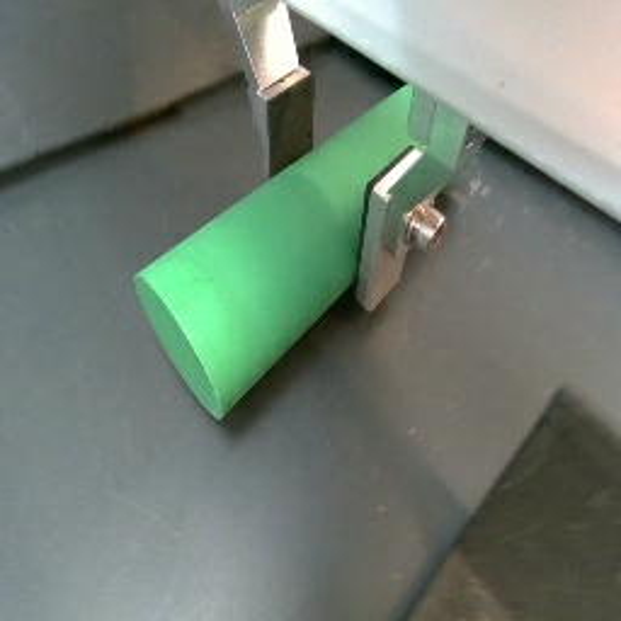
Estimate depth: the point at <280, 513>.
10.8cm
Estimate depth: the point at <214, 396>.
10.7cm
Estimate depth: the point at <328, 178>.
13.5cm
